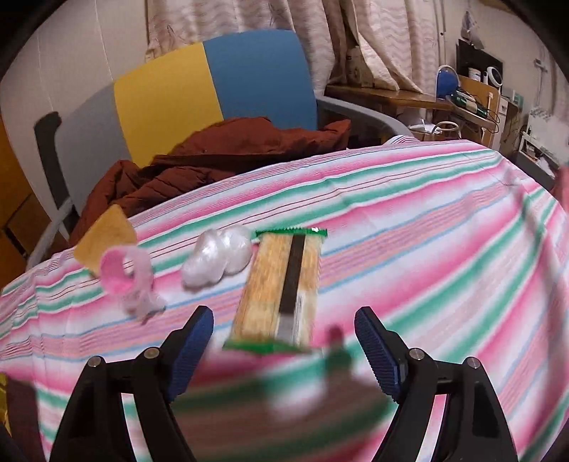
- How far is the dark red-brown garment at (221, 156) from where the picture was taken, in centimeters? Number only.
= 36.4
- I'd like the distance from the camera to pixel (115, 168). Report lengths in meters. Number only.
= 0.381
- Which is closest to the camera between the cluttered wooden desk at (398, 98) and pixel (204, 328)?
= pixel (204, 328)
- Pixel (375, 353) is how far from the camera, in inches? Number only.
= 3.2
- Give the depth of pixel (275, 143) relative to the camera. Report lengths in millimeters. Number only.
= 401
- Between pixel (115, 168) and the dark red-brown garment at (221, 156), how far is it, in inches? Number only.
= 11.2
